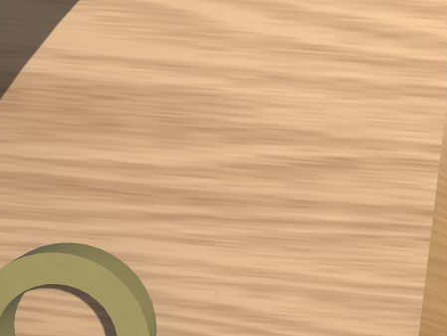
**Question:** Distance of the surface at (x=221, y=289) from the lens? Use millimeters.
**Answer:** 273 millimeters

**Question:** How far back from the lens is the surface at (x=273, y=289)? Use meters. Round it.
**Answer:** 0.27 meters

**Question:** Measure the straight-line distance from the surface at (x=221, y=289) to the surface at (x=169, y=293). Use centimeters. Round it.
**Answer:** 3 centimeters

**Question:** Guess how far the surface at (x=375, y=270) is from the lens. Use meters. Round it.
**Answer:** 0.27 meters

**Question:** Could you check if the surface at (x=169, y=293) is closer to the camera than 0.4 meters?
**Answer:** yes

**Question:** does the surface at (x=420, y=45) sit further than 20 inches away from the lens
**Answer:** no

